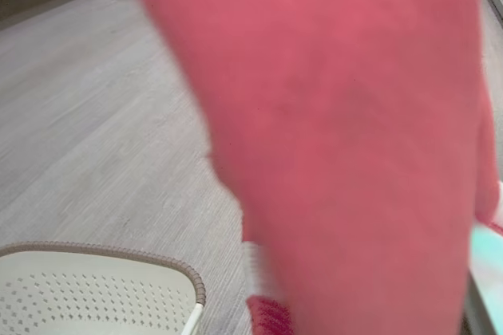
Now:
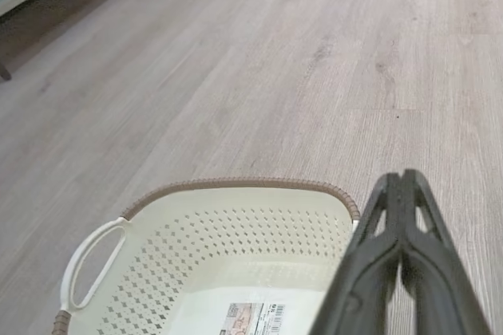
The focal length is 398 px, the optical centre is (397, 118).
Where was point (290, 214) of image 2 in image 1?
[142, 285]
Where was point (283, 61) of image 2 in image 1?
[190, 118]
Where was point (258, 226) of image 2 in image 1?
[107, 294]
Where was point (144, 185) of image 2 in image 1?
[2, 230]
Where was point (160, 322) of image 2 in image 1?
out of view
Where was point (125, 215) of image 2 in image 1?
out of view
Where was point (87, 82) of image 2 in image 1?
out of view
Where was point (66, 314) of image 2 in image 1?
out of view
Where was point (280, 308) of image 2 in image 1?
out of view
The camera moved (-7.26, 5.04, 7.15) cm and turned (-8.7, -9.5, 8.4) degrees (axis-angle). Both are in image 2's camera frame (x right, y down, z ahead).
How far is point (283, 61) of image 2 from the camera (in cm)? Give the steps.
Match in image 1: (190, 118)
Lens distortion: small
Corrected for the turn = (190, 118) rotated by (8.7, 9.5, -8.4) degrees = (265, 83)
Disparity in y = 83 - 61 = 22 px
Pixels from centre = 83 - 118 = -35 px
Depth = (focal length × move down - pixels from centre × move ahead) / disparity = (398 × 5.04 - (-35) × 7.15) / 22 = (2005.92 - (-250.25)) / 22 = 2256.17 / 22 = 102.6 cm
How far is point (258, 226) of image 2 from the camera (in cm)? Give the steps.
Match in image 1: (107, 294)
Lens distortion: too large to triangulate
Depth by eye ≈ 53.8 cm
